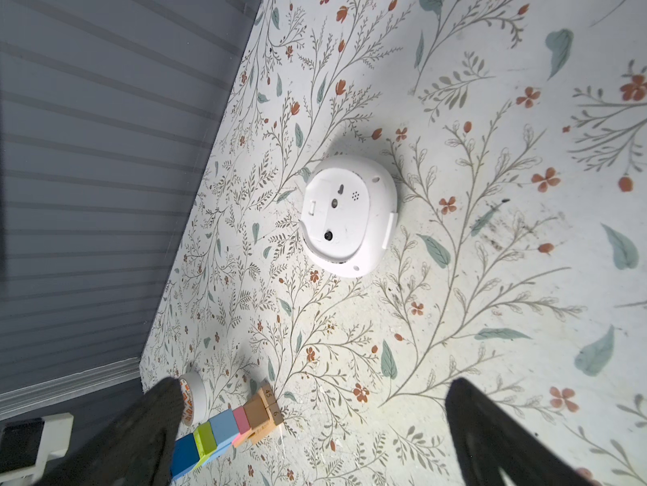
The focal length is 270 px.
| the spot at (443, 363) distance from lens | 231 mm |
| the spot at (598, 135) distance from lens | 168 mm |
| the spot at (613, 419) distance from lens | 167 mm |
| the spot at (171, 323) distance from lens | 651 mm |
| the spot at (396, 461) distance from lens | 262 mm |
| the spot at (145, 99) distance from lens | 422 mm |
